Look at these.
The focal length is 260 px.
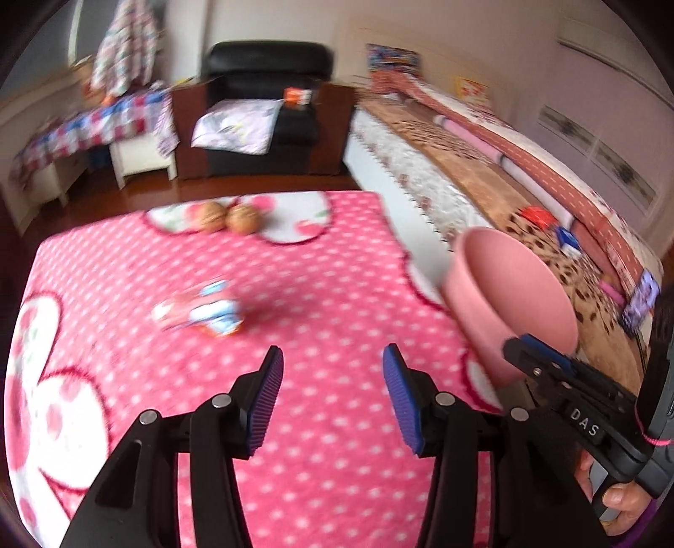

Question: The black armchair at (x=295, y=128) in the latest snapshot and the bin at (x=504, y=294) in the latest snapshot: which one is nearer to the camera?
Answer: The bin

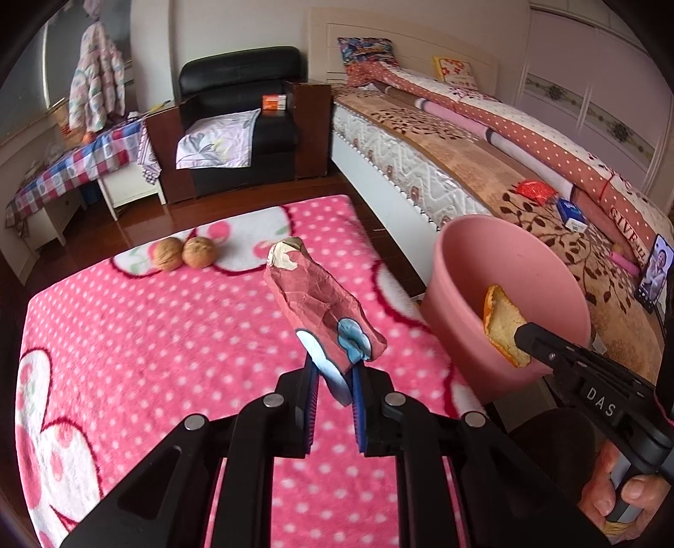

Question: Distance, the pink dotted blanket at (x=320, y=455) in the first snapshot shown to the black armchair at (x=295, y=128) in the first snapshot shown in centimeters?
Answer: 132.1 cm

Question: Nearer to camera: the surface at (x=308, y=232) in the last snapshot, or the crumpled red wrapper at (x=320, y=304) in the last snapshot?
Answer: The crumpled red wrapper at (x=320, y=304) in the last snapshot

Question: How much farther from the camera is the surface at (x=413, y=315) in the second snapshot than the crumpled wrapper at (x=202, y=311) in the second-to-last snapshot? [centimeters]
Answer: 6.4 cm

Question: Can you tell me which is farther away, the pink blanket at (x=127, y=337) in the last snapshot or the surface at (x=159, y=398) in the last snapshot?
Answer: The pink blanket at (x=127, y=337) in the last snapshot

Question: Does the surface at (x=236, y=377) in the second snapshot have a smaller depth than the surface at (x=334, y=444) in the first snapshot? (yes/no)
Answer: No

